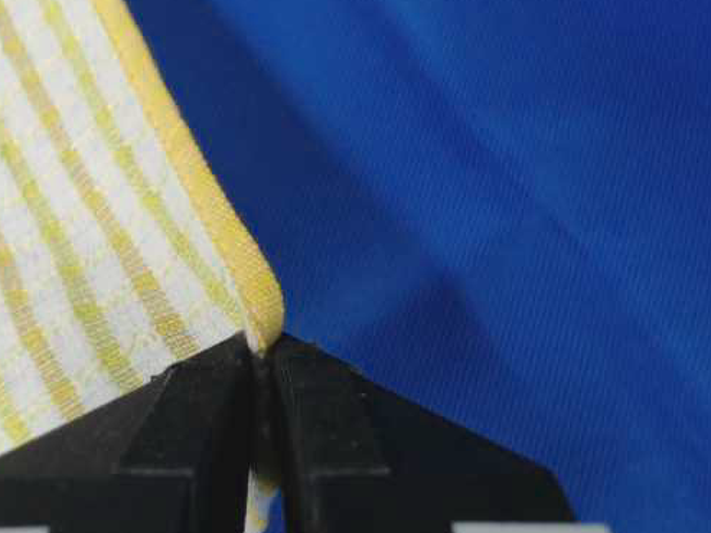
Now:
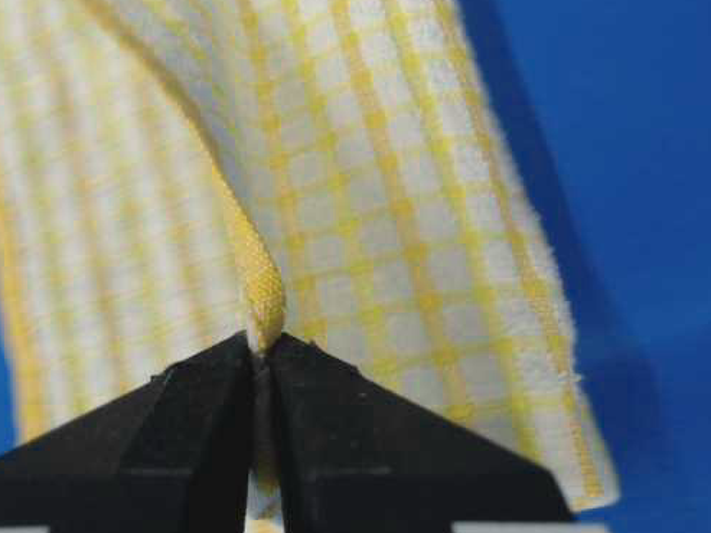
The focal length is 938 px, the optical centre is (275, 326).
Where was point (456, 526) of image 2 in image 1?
on the gripper
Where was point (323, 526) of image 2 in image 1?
on the gripper
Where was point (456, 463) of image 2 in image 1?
on the gripper
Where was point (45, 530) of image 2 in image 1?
on the gripper
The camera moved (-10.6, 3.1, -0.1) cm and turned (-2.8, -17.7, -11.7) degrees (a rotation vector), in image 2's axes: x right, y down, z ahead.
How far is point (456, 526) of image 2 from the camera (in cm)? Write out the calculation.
In image 1: it moves with the camera, so can't triangulate
Depth by eye ≈ 8.0 cm
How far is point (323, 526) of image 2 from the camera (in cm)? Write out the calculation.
In image 1: it moves with the camera, so can't triangulate
Depth by eye ≈ 8.3 cm
